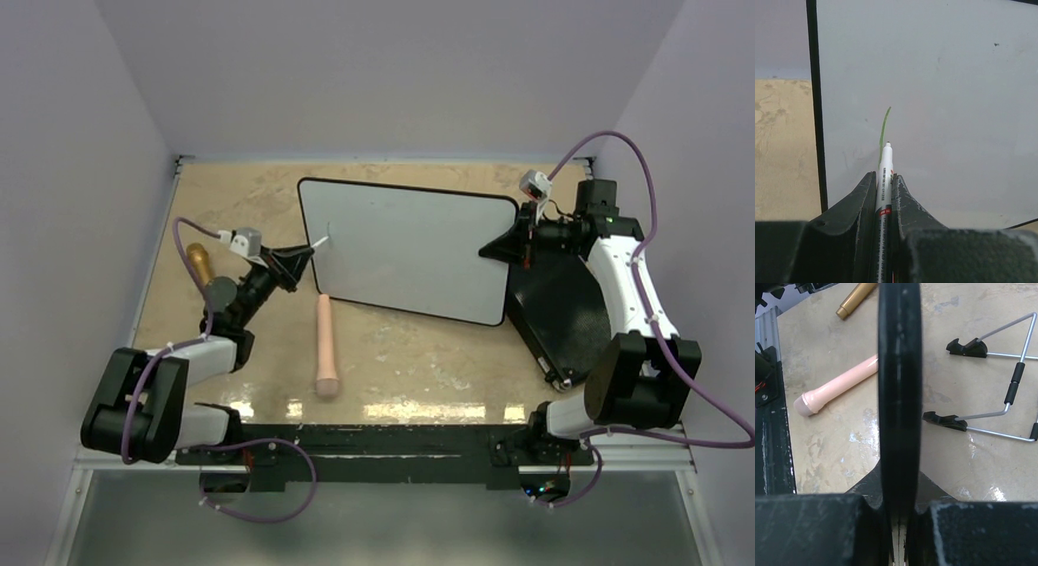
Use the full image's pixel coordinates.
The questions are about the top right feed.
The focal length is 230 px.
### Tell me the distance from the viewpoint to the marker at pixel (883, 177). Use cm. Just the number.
12.7

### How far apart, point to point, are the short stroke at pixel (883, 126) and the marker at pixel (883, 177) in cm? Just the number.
7.0

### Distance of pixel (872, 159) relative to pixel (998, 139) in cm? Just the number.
14.2

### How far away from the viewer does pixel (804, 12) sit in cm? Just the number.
45.7

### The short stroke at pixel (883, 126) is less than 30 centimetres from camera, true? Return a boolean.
true

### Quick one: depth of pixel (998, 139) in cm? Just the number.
24.9

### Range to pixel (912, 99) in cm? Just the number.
18.7

